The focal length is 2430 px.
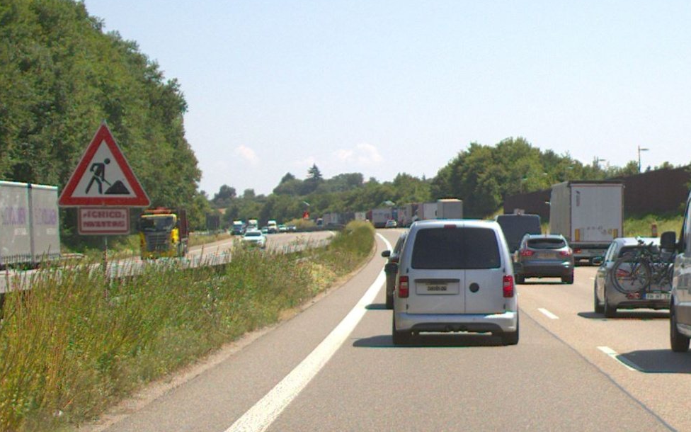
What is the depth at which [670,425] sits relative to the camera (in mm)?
19780

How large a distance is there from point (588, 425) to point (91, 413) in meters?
4.10

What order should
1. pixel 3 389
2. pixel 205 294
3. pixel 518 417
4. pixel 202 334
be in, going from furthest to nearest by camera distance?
pixel 205 294
pixel 202 334
pixel 518 417
pixel 3 389

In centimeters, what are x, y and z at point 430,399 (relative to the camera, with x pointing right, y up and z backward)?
(80, -172, -2286)

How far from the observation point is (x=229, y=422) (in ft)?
65.9

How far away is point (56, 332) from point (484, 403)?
418 cm

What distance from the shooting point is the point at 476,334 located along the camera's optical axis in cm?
3282

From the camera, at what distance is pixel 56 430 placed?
18542 mm

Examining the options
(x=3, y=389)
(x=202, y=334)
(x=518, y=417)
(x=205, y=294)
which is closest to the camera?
(x=3, y=389)

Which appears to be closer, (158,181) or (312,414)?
(312,414)

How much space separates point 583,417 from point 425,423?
1381 millimetres

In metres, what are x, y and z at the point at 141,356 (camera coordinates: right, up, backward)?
(-1.98, -1.35, -23.55)

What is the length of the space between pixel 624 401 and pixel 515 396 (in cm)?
117

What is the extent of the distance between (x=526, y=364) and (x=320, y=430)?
984cm

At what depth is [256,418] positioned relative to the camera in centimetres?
2011

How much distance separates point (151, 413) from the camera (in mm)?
21705

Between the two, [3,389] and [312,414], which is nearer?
[3,389]

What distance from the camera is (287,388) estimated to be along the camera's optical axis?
24.3m

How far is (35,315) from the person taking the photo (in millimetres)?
21712

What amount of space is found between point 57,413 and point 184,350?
24.7 feet

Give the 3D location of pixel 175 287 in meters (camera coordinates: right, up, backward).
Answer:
(-2.09, -0.87, -29.98)

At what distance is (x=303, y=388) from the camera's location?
957 inches
